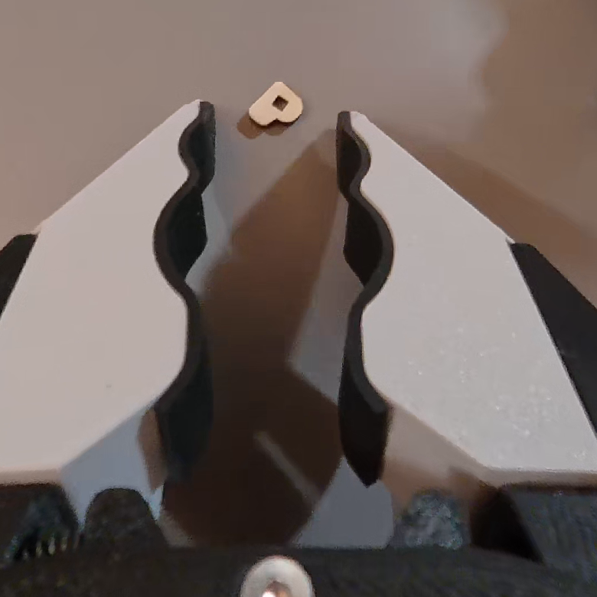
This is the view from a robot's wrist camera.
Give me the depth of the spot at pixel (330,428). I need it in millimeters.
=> 149 millimeters from the camera.
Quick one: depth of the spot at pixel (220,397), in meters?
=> Looks like 0.147 meters.
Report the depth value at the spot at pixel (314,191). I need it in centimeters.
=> It's 15.0 centimeters away.
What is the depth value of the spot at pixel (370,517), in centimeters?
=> The depth is 14.9 centimeters.
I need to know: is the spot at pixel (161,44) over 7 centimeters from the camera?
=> yes
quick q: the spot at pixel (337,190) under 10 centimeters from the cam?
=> no
